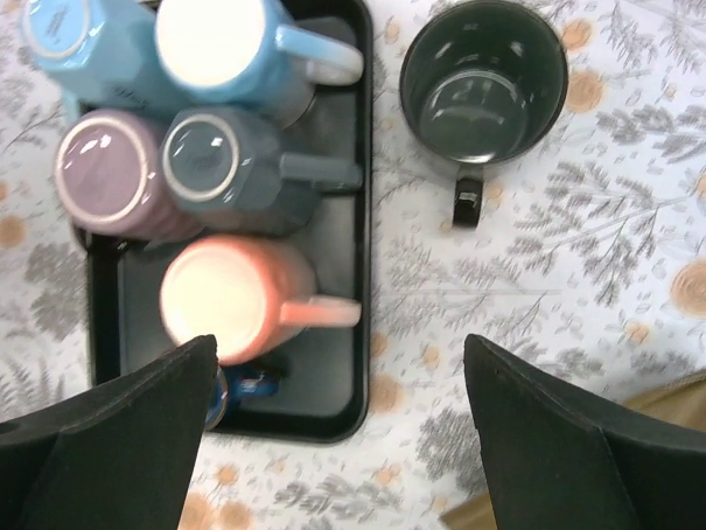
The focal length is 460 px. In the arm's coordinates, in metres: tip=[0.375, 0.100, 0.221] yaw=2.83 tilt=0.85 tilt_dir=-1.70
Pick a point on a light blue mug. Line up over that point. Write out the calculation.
Light blue mug: pixel (232, 51)
Going straight down, the gripper lands at: (399, 299)
Offset right in the image: about -0.091 m
Offset up in the image: about 0.155 m
Image right, in the arm's axes = (cos(yaw), sin(yaw)) = (cos(2.83), sin(2.83)) = (-0.952, 0.307)
Image up, in the arm's axes = (-sin(yaw), cos(yaw)) = (-0.307, -0.952)
Move = offset right * image right + offset up * image up = -0.091 * (-0.952, 0.307) + 0.155 * (-0.307, -0.952) = (0.039, -0.175) m
New position = tip + move = (0.375, 0.100) + (0.039, -0.175) = (0.414, -0.075) m
Length of the move = sqrt(0.039^2 + (-0.175)^2) = 0.179 m
Lined up before the move (within 0.02 m)? 0.179 >= 0.02, so no
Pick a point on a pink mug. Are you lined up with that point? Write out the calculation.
Pink mug: pixel (243, 291)
Going straight down, the gripper lands at: (399, 299)
Offset right in the image: about -0.087 m
Offset up in the image: about 0.011 m
Image right, in the arm's axes = (cos(yaw), sin(yaw)) = (cos(2.83), sin(2.83)) = (-0.952, 0.307)
Image up, in the arm's axes = (-sin(yaw), cos(yaw)) = (-0.307, -0.952)
Move = offset right * image right + offset up * image up = -0.087 * (-0.952, 0.307) + 0.011 * (-0.307, -0.952) = (0.079, -0.037) m
New position = tip + move = (0.375, 0.100) + (0.079, -0.037) = (0.454, 0.063) m
Length of the move = sqrt(0.079^2 + (-0.037)^2) = 0.087 m
Lined up (within 0.02 m)? 0.087 >= 0.02, so no
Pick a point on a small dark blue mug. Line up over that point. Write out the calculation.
Small dark blue mug: pixel (238, 382)
Going straight down, the gripper lands at: (399, 299)
Offset right in the image: about -0.112 m
Offset up in the image: about -0.058 m
Image right, in the arm's axes = (cos(yaw), sin(yaw)) = (cos(2.83), sin(2.83)) = (-0.952, 0.307)
Image up, in the arm's axes = (-sin(yaw), cos(yaw)) = (-0.307, -0.952)
Move = offset right * image right + offset up * image up = -0.112 * (-0.952, 0.307) + (-0.058) * (-0.307, -0.952) = (0.124, 0.021) m
New position = tip + move = (0.375, 0.100) + (0.124, 0.021) = (0.499, 0.121) m
Length of the move = sqrt(0.124^2 + 0.021^2) = 0.126 m
Lined up before the move (within 0.02 m)? 0.126 >= 0.02, so no
